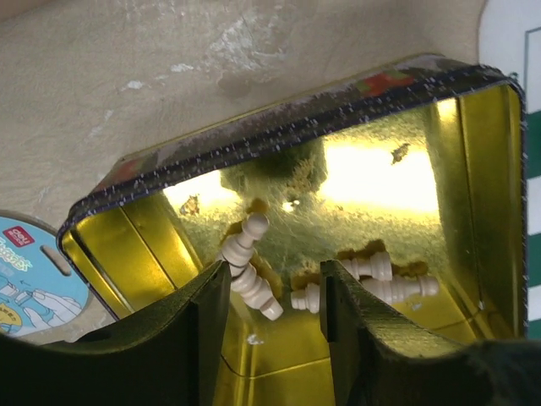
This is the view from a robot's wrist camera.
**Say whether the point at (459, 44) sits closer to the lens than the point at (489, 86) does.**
No

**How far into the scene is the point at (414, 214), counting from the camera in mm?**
186

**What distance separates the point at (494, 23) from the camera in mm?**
145

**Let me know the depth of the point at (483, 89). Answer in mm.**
107

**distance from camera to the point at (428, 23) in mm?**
147

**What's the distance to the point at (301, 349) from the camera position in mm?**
237

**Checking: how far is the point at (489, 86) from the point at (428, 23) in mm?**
57

